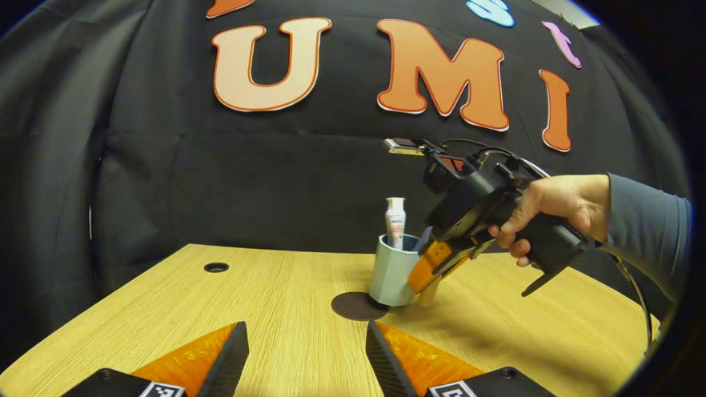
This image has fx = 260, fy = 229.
Q1. How far does the camera sit from the spot at pixel 455,234? [millimeters] A rough figure will do.
A1. 268 mm

Q2. Quick one: the spot at pixel 341,142 or the spot at pixel 190,395, which is farther out from the camera?
A2. the spot at pixel 341,142

Q3. Work out how far the spot at pixel 322,354 is from the camera's viewpoint. [millimeters] A rough figure will do.
A3. 260 mm

Q4. What distance is the spot at pixel 501,313 from the camera at? [millimeters] A rough figure will do.
A4. 375 mm

Q5. distance from camera to the spot at pixel 294,283? [millimeters] A rough figure will do.
A5. 449 mm

Q6. Tell me the distance between the camera and the spot at pixel 373,122. [millimeters] A rough figure will do.
A6. 599 mm

Q7. What's the as-the-crow-flies distance from the spot at pixel 455,234 to the spot at pixel 341,142? [millimeters] A rough figure will do.
A7. 411 mm

Q8. How far is the spot at pixel 373,122 away from the spot at pixel 294,283? [millimeters] A rough figure will do.
A8. 451 mm

